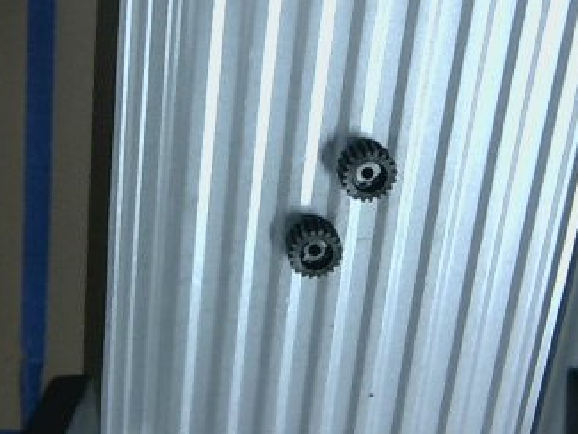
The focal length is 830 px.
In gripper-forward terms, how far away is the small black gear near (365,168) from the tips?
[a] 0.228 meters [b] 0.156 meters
b

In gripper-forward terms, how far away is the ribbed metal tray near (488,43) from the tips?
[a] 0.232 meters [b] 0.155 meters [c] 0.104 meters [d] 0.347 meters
b

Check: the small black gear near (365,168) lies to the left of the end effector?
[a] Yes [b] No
b

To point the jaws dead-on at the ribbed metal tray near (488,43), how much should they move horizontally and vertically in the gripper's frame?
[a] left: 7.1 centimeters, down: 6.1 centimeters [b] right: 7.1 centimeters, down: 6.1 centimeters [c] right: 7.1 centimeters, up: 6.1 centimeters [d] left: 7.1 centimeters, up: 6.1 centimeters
c

